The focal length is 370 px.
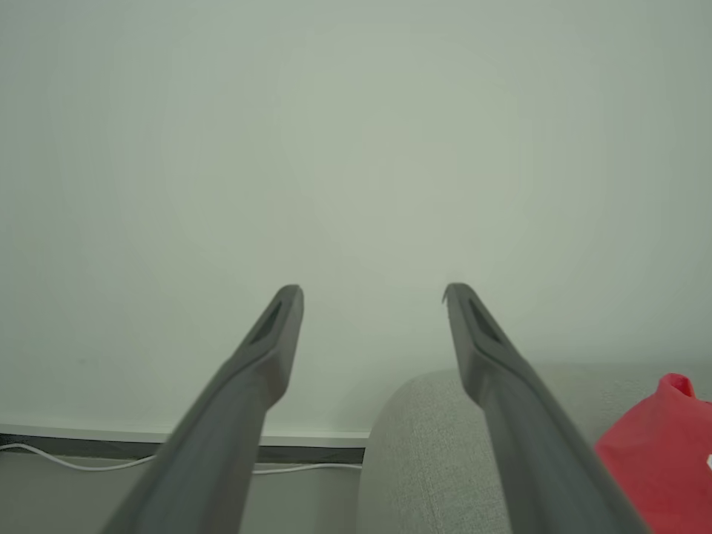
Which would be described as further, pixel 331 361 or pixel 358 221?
pixel 331 361

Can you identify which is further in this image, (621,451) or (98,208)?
(98,208)

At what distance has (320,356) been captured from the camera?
56.1 cm

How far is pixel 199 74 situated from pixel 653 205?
589 mm

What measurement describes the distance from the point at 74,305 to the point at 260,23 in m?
0.453

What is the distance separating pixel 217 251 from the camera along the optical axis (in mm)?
493

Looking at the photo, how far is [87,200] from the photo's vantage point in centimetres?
46.1

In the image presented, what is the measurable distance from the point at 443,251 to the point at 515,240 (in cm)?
9.7

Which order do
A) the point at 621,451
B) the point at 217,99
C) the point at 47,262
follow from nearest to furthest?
the point at 621,451, the point at 217,99, the point at 47,262

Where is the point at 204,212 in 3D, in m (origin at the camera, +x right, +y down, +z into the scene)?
(-0.194, -0.070, 0.471)

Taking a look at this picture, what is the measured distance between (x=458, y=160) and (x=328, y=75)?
0.184 m

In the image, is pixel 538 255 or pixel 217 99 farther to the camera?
pixel 538 255

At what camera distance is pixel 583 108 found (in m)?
0.428

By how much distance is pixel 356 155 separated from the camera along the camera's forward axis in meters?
0.447

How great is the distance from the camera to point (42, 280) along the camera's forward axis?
0.501 meters

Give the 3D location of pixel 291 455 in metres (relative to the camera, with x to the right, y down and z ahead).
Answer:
(-0.109, 0.319, 0.620)

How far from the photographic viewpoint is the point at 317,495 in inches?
22.59

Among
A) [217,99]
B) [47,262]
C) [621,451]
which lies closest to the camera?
[621,451]

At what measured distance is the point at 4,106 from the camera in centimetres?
41.5

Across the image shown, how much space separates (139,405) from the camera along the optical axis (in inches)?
23.11

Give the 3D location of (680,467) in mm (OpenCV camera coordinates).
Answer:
(179, 111, 192)

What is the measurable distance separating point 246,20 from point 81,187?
28.8cm

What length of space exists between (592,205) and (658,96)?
0.476ft
